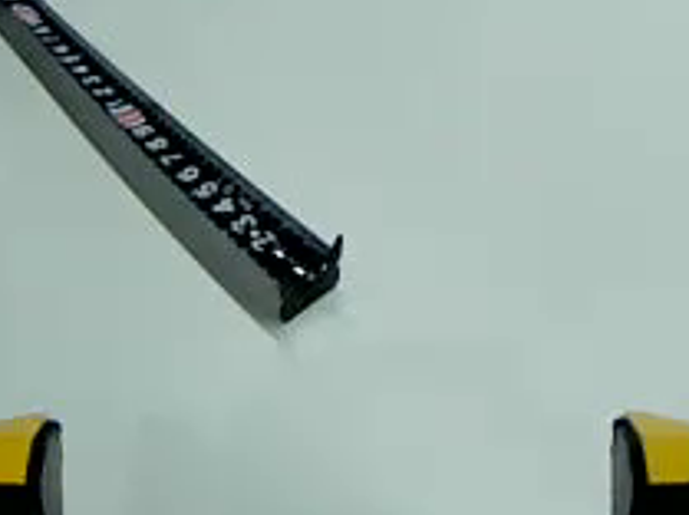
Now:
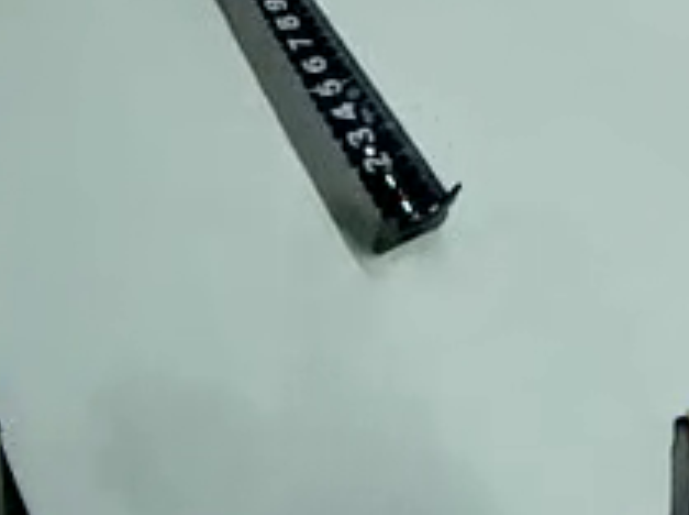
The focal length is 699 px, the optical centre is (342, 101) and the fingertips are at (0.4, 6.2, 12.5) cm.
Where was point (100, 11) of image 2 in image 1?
out of view
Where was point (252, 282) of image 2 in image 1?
[173, 372]
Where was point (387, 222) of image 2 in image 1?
[287, 292]
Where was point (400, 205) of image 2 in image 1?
[293, 272]
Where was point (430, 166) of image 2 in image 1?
[310, 230]
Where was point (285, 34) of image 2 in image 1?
[156, 154]
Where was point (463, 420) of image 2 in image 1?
[401, 453]
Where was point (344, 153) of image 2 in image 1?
[231, 240]
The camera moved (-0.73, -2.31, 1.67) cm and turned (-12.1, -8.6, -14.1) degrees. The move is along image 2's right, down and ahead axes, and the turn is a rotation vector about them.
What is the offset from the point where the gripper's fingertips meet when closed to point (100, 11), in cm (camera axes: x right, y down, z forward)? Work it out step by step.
In image 1: out of view, so can't triangulate
Depth ≈ 24.3 cm
Right of the camera ≈ -8.8 cm
Down from the camera ≈ -3.3 cm
Offset = (right, down, depth) - fingertips = (-8.8, -3.3, 24.3) - (0.4, 6.2, 12.5) = (-9.2, -9.5, 11.8) cm
Is that point where the fingertips would close? no
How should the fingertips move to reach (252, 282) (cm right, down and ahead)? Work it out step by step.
In image 1: (173, 372)
Lens distortion: too large to triangulate
Depth ≈ 19.2 cm
Right of the camera = (x - centre x) * depth / focal length = (252 - 342) * 19.2 / 699 = -2.5 cm
Down from the camera = (y - centre y) * depth / focal length = (282 - 101) * 19.2 / 699 = 5.0 cm
Offset = (right, down, depth) - fingertips = (-2.5, 5.0, 19.2) - (0.4, 6.2, 12.5) = (-2.9, -1.2, 6.7) cm
Is that point where the fingertips would close? no
